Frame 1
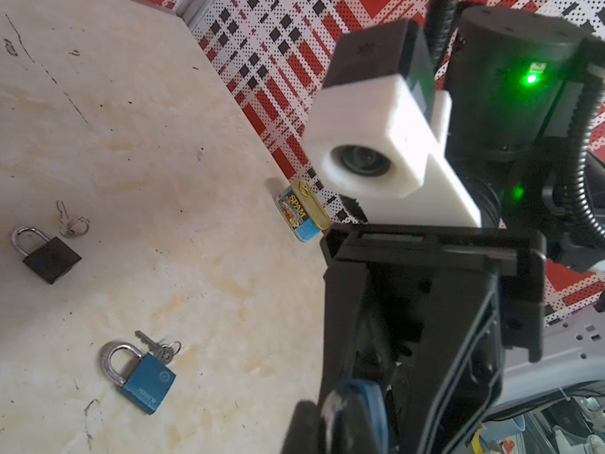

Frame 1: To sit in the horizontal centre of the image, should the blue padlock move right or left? right
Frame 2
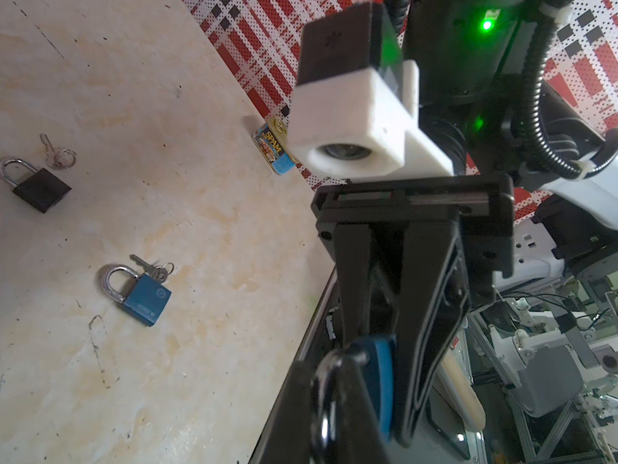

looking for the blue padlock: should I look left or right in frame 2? left
